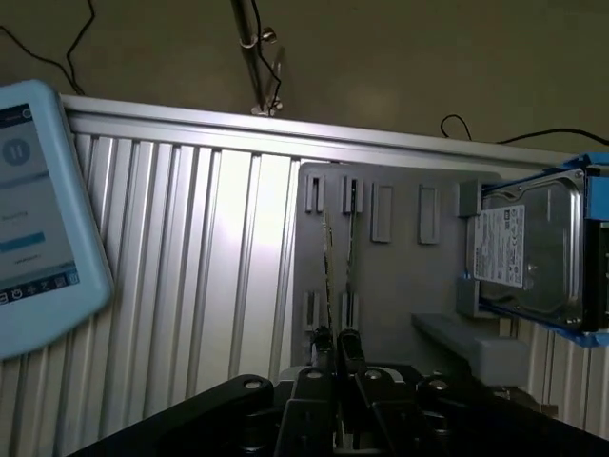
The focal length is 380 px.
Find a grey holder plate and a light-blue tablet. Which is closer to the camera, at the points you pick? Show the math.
Grey holder plate: pixel (381, 276), depth ≈ 36.2 cm
Light-blue tablet: pixel (29, 208), depth ≈ 32.3 cm
Comparison: 32.3 < 36.2
Closer: light-blue tablet
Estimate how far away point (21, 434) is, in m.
0.350
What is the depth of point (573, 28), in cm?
132.3
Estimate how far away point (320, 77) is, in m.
1.259
